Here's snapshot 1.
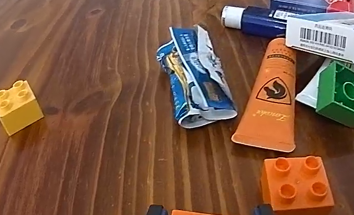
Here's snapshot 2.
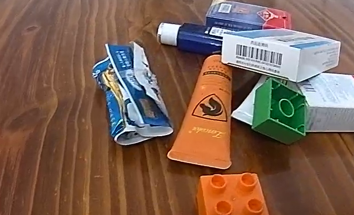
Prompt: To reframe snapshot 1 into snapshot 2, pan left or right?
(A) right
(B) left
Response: (A)

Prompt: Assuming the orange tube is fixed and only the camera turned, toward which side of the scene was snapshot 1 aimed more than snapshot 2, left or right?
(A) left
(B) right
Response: (A)

